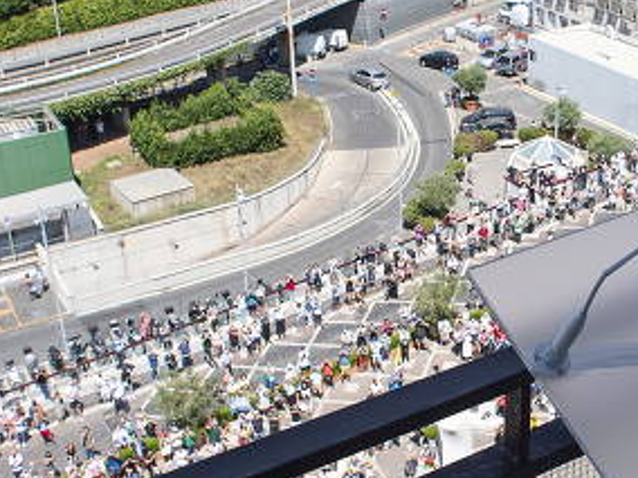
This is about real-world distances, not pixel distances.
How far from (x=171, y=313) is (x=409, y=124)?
9535 mm

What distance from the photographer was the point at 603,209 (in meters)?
18.2

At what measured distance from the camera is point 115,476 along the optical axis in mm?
12017

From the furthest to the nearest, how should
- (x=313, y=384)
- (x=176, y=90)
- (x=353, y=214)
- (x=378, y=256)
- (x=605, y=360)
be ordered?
(x=176, y=90) → (x=353, y=214) → (x=378, y=256) → (x=313, y=384) → (x=605, y=360)

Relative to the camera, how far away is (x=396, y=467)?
37.8 ft

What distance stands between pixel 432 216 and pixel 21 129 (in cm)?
844

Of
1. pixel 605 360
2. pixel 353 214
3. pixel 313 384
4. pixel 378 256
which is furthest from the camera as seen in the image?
pixel 353 214

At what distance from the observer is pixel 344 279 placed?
1699 cm

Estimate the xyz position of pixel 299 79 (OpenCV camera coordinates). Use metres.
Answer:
(-0.47, -4.32, 28.56)

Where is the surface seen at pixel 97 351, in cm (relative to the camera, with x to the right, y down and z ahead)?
(-316, 162, 1574)

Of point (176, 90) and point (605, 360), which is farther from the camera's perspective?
point (176, 90)

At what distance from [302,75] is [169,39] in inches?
149

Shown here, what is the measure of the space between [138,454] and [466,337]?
4.78 m

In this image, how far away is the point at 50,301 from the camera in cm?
1867

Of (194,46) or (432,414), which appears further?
(194,46)

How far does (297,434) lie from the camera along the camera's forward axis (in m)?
1.30

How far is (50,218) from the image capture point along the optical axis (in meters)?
19.4

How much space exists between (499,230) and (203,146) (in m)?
7.43

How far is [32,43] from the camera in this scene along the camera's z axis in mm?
27164

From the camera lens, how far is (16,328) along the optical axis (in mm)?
17675

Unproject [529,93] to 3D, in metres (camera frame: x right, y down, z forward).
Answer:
(5.30, -3.68, 25.92)

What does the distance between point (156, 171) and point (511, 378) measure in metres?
20.5

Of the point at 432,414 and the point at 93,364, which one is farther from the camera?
the point at 93,364
